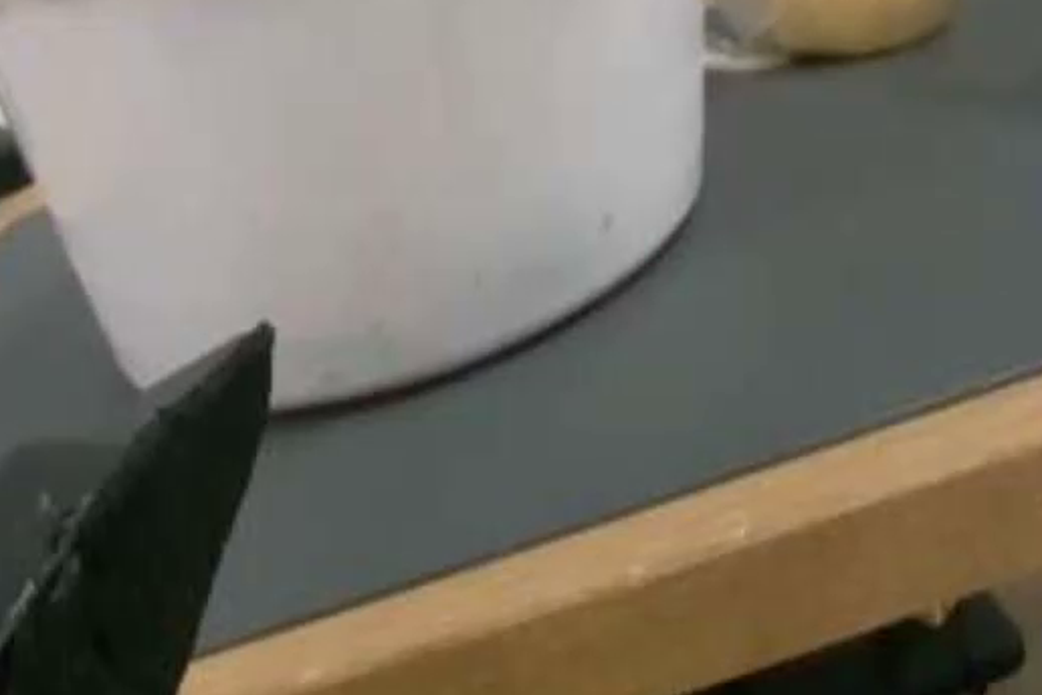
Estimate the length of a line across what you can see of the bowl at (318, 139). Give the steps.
Real span ≈ 18.0 cm
Edges: (50, 213), (701, 35)
Span in pixels = √((701 - 50)² + (213 - 35)²) = 675 px
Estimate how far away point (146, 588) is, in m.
0.099
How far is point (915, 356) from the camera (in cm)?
22.7
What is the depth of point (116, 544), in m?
0.094
